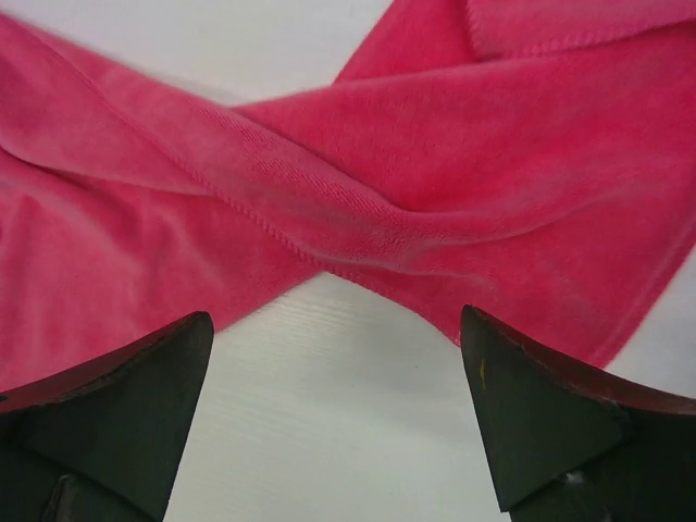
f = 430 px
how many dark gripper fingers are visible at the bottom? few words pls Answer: Two fingers
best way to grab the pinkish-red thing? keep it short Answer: Pinch a raised fold, lift gently
Which one is more in the foreground, pixel (661, 146) or pixel (513, 413)? Answer: Pixel (513, 413).
What distance separates pixel (328, 446) from the camera? (Unit: centimeters) Answer: 23.4 cm.
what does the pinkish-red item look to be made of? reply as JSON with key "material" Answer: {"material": "soft fabric"}
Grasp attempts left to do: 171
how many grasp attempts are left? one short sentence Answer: There are 171 grasp attempts left.
Need depth of the crossed folds at pixel (435, 163) from the camera. (Unit: centimeters) Answer: 19.4 cm.
Which sits in front relative to the camera, pixel (201, 72) or pixel (675, 207)? Answer: Pixel (675, 207).
